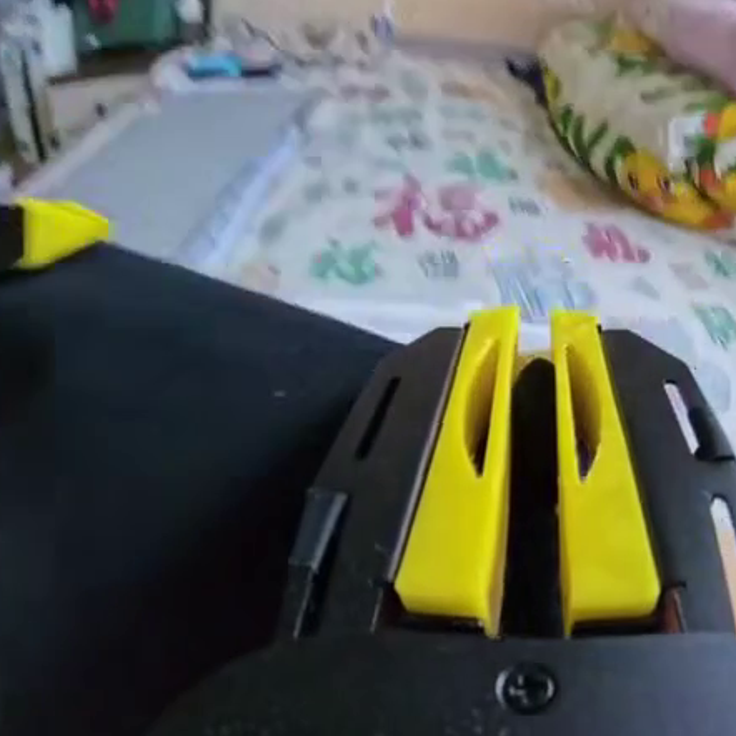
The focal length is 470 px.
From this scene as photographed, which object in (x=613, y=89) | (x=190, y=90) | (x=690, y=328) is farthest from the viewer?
(x=190, y=90)

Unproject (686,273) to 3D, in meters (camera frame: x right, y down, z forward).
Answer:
(0.621, -0.189, 0.771)

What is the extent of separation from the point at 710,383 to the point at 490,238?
480 mm

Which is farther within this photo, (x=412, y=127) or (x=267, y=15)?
(x=267, y=15)

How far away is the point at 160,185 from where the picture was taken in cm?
104.3

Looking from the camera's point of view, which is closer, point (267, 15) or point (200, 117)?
point (200, 117)

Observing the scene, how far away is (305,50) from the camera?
1.74 metres

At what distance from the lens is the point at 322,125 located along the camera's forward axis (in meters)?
1.27

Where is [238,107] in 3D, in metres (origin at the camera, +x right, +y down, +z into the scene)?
(-0.467, -0.807, 1.414)

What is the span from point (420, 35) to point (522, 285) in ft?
6.31

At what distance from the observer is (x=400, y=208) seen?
93.3cm

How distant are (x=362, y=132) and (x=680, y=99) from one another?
84.0 centimetres

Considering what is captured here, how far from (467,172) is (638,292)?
1.714 feet

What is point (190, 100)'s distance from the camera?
1497 millimetres

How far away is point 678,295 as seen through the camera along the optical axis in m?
0.73

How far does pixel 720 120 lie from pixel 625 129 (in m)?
0.24

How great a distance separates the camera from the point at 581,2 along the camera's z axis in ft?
5.79

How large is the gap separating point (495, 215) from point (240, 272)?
1.670ft

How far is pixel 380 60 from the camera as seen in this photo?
1805 mm

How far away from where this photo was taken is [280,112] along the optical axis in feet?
4.45

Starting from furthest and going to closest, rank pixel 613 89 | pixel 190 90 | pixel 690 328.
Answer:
1. pixel 190 90
2. pixel 613 89
3. pixel 690 328

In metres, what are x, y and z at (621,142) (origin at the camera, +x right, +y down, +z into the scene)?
(0.578, -0.552, 0.933)
